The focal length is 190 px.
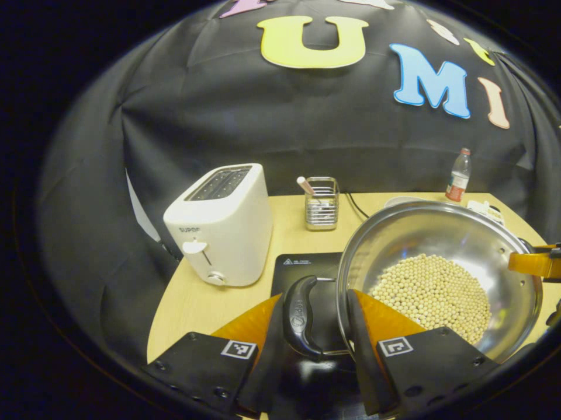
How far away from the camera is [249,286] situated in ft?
1.06

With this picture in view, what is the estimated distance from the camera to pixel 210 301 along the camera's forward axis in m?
0.29

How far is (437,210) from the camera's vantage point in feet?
0.63

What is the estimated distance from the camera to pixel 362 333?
69mm

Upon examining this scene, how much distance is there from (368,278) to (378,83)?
0.60m

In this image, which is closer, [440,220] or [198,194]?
[440,220]

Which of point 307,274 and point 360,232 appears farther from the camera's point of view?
point 307,274

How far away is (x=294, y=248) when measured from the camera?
406 mm

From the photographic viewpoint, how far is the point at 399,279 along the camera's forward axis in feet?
0.58

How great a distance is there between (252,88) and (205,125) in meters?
0.18

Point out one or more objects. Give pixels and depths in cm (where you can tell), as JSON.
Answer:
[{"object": "steel pot", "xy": [442, 233], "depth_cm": 19.2}, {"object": "white toaster", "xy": [221, 224], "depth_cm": 23.9}, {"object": "wire holder", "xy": [320, 205]}, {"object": "black induction cooktop", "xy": [308, 265], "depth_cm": 28.3}]

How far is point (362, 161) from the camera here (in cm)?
54.0

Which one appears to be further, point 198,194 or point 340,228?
point 340,228

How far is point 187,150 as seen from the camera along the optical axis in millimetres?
522

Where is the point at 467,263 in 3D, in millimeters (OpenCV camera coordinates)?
(269, 91, 159)

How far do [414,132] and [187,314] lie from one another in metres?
0.83

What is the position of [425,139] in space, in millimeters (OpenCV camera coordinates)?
(486, -289, 458)

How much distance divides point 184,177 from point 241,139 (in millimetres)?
242
